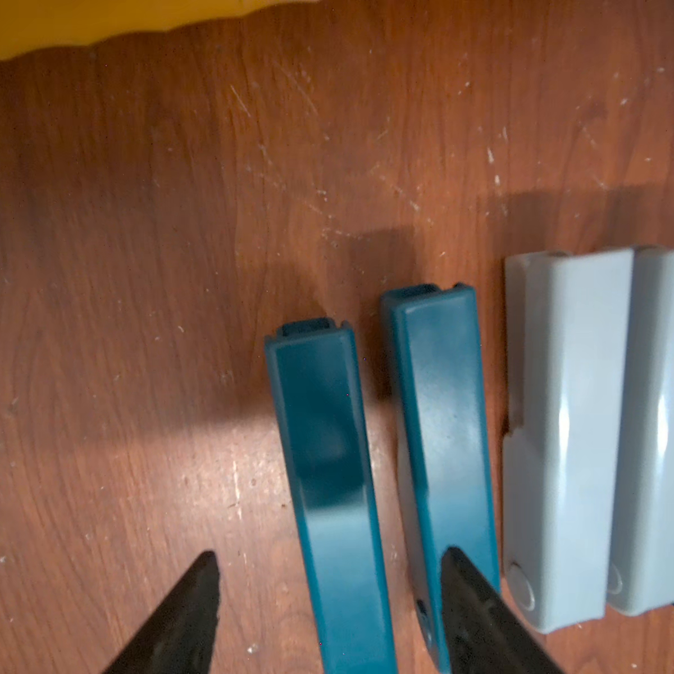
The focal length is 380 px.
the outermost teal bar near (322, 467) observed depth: 118 millimeters
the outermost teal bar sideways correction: 5 millimeters left
